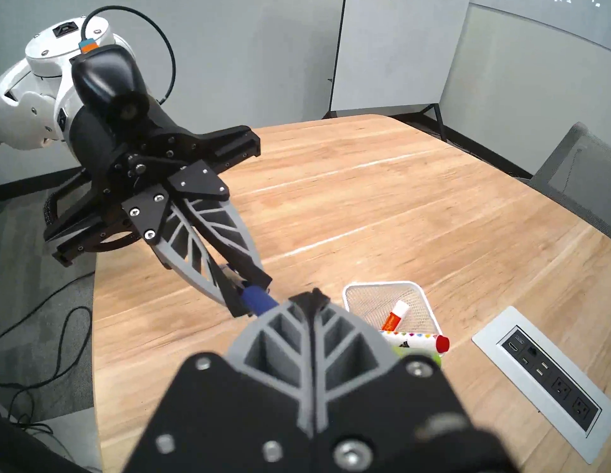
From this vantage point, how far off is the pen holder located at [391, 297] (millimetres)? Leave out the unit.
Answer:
371
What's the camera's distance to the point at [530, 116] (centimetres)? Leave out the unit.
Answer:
208.9
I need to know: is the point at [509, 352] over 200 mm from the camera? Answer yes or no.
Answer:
yes
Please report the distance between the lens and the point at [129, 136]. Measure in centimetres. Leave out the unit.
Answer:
16.1
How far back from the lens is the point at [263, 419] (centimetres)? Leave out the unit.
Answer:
6.1
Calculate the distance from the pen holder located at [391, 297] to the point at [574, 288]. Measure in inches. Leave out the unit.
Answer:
17.6
